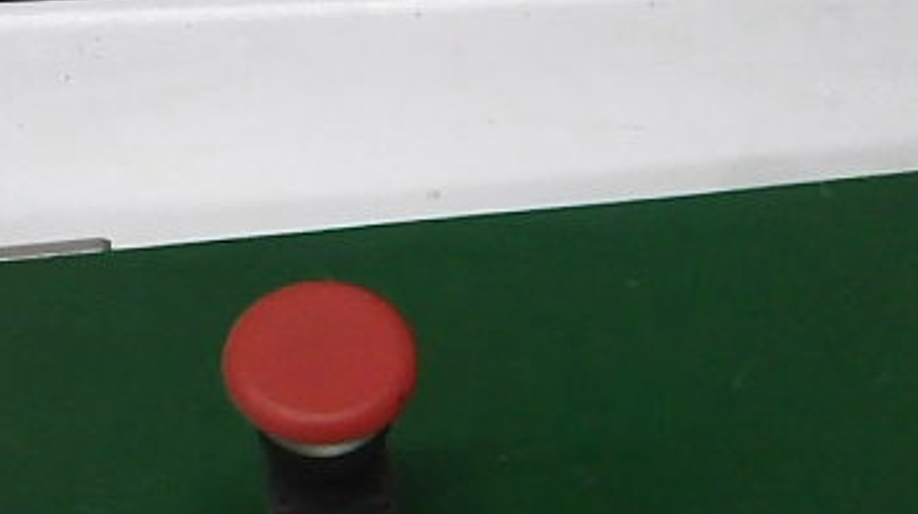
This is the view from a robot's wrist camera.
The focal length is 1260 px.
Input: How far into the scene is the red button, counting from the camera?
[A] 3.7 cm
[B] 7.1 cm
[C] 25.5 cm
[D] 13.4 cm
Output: [C] 25.5 cm
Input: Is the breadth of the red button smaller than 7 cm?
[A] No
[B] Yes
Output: [B] Yes
